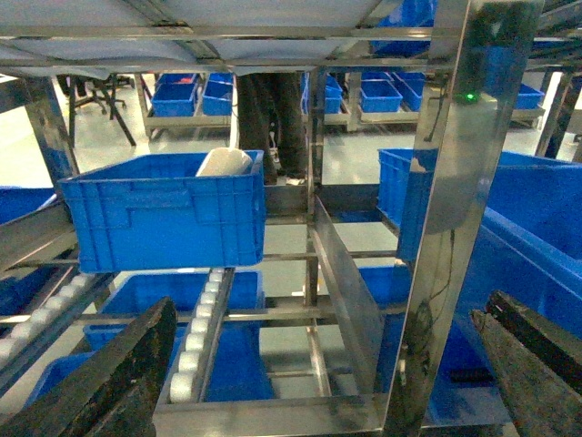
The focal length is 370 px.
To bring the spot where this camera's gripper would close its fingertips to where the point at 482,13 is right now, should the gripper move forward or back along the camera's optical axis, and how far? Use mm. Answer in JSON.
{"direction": "forward", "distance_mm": 77}

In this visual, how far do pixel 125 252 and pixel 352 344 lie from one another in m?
0.40

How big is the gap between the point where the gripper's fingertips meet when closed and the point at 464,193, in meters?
0.16

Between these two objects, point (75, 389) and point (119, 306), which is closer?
point (75, 389)

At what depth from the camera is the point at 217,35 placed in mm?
393

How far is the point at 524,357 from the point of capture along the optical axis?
0.281 ft

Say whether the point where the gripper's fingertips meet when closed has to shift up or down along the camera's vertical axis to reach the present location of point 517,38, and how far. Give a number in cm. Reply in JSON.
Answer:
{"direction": "up", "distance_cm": 11.8}

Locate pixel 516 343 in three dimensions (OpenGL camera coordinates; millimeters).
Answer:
(52, -28, -88)

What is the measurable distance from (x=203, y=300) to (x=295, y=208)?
0.54 m

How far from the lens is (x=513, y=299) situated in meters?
0.09

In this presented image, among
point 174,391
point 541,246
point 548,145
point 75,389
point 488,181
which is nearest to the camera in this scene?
point 75,389

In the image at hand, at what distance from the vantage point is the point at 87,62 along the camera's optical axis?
1.904ft

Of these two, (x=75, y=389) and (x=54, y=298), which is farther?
(x=54, y=298)

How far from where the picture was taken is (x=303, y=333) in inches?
50.93

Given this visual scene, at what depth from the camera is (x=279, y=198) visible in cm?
104.6

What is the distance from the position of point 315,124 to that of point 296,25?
1.791ft

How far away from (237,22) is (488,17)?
0.896 feet

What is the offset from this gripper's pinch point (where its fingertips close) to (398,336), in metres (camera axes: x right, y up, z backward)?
(0.069, -0.062, -0.189)

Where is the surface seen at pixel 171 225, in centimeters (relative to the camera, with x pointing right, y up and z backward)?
(-21.2, 0.6, -60.8)

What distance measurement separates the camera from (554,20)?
0.41m

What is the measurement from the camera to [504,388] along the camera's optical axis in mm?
96

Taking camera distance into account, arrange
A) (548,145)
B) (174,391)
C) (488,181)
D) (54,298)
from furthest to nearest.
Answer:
(548,145) → (54,298) → (174,391) → (488,181)

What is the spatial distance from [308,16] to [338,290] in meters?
0.42

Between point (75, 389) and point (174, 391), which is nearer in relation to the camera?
point (75, 389)

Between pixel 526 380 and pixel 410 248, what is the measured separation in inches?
6.76

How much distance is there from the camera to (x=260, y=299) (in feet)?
3.46

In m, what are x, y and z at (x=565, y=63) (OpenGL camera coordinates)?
(0.529, 0.331, -0.729)
